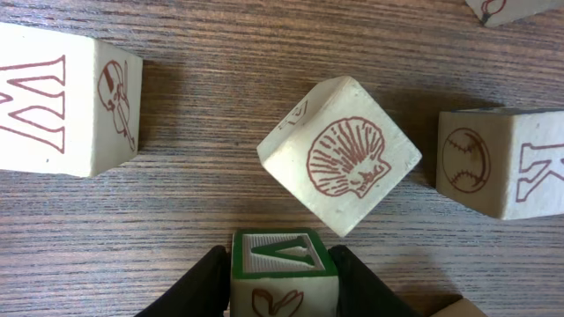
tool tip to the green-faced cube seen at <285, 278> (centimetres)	2.0
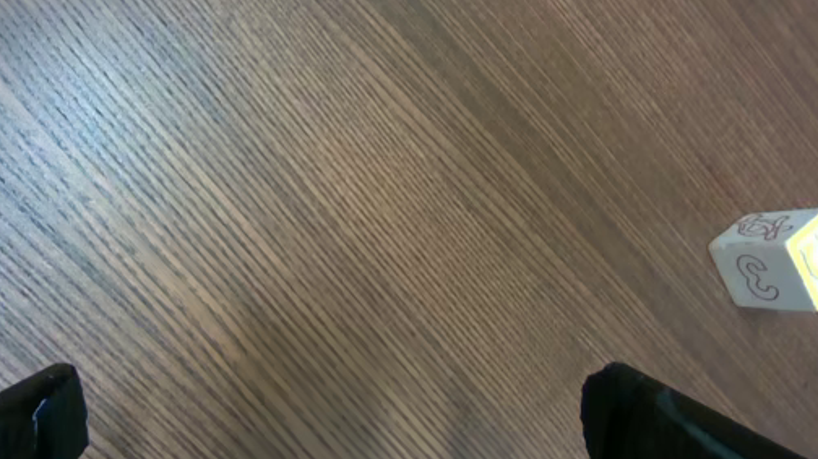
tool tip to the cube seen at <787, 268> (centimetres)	19.5
